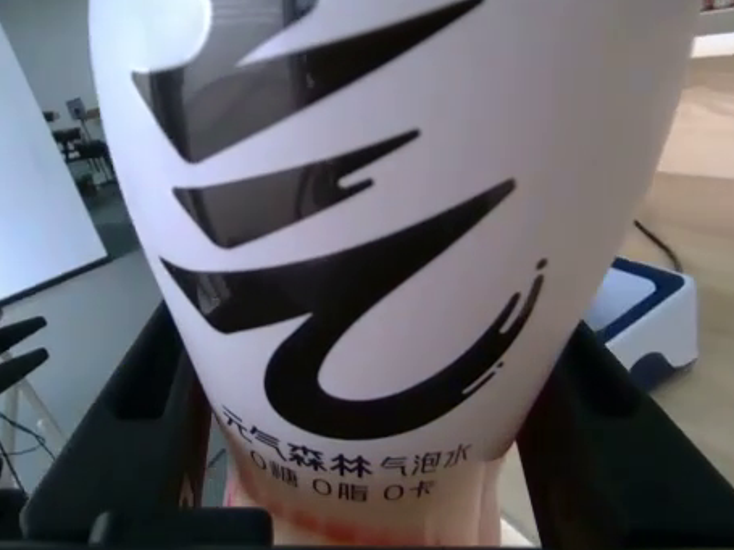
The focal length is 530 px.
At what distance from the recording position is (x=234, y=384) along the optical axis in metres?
0.074

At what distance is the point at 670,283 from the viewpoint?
336 mm

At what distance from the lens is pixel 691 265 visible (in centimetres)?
46.7

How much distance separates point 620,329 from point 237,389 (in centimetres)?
29.1

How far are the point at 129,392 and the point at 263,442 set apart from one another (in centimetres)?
2.3

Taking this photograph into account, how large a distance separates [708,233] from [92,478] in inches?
21.95

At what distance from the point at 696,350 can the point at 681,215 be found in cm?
23.8

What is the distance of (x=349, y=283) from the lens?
6.0 centimetres

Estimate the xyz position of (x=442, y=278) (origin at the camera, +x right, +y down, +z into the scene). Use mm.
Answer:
(9, 0, 61)

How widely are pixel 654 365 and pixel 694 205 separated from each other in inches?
11.48

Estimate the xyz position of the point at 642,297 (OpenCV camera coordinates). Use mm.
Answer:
(165, 14, 333)

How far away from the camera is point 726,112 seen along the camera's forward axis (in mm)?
560

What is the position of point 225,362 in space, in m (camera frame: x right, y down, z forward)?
(-0.020, 0.012, 0.072)

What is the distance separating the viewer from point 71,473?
0.067 meters

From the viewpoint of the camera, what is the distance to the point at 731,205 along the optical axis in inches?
20.95

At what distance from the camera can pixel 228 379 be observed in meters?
0.074

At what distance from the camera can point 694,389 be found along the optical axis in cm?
34.9
